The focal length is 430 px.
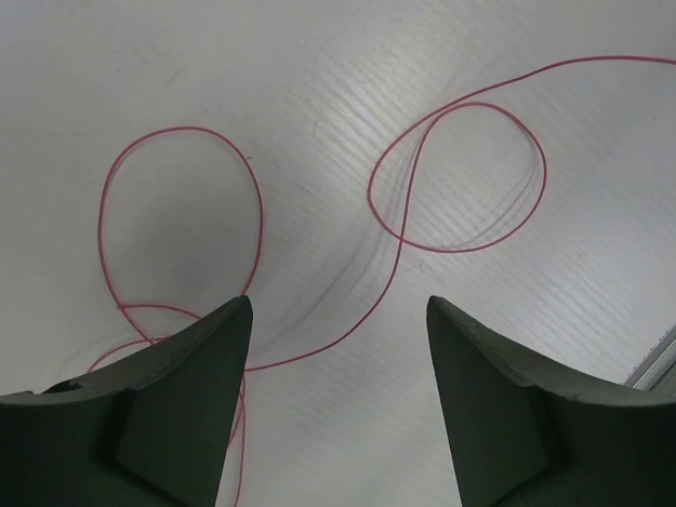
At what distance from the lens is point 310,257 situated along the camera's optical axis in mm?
190

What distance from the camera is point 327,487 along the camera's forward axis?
214mm

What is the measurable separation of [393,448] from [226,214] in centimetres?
14.1

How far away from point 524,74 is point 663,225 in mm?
103

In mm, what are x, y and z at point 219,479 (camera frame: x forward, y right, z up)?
(115, -33, -62)

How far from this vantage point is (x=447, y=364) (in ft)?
0.411

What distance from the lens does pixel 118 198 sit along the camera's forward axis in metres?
0.178

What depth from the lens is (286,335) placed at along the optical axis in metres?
0.196

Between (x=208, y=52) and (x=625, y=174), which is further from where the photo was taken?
(x=625, y=174)

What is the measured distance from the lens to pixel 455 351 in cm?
11.6

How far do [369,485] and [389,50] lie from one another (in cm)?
20.8

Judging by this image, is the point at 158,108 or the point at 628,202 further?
the point at 628,202

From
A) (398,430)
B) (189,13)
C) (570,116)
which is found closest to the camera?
(189,13)

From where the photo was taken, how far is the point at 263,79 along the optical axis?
17.3 cm

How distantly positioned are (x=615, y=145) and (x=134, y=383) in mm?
214

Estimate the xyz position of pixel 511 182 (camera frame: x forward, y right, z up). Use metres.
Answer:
(0.191, 0.078, 0.032)

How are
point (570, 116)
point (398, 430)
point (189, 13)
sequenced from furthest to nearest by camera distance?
point (398, 430) > point (570, 116) > point (189, 13)

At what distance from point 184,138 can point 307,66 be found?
0.193 feet

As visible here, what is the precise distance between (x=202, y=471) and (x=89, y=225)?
124 mm

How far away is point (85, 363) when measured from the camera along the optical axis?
0.626 ft

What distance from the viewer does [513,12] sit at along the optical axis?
0.177 m

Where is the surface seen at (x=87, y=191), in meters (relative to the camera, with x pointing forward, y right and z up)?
(0.176, -0.104, 0.026)

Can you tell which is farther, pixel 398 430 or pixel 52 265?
pixel 398 430
